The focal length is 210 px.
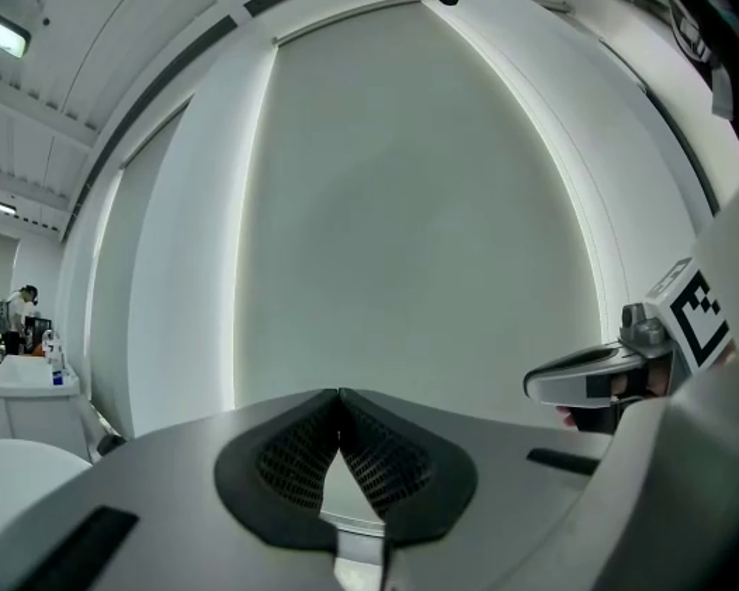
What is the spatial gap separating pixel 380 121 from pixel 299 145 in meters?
0.230

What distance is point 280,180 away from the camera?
1.611ft

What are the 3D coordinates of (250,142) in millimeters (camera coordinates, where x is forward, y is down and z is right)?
(545, -518, -383)

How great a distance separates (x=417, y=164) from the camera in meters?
0.420

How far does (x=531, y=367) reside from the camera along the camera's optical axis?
32.4 cm

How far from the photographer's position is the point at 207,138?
0.435m

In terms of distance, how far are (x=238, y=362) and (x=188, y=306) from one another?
179 millimetres

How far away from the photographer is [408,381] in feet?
1.198

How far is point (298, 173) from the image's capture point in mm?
482

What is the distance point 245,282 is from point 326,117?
530 millimetres

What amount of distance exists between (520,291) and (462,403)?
219mm

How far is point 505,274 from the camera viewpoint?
1.169ft

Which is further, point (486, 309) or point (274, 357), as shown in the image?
point (274, 357)

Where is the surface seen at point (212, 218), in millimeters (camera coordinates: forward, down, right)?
(443, -203, -403)

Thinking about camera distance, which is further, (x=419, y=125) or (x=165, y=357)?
(x=419, y=125)

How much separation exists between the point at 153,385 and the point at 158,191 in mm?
526

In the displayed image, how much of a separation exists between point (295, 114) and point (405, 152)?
0.419 metres

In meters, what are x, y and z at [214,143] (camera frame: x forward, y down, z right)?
(0.446, -0.459, -0.450)

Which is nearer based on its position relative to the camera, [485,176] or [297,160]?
[485,176]

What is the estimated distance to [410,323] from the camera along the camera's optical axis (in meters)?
0.379

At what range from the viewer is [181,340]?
1.195ft
